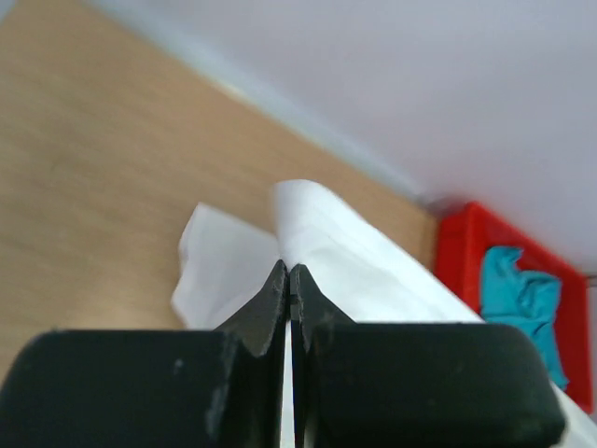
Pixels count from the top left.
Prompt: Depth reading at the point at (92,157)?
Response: Approximately 407 mm

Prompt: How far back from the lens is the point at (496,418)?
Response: Approximately 30 mm

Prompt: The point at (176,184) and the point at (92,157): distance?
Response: Approximately 95 mm

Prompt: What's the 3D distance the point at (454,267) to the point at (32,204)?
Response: Approximately 607 mm

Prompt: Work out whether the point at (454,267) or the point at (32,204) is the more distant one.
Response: The point at (454,267)

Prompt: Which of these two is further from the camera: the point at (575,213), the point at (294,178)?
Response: The point at (575,213)

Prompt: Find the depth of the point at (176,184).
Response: Approximately 452 mm

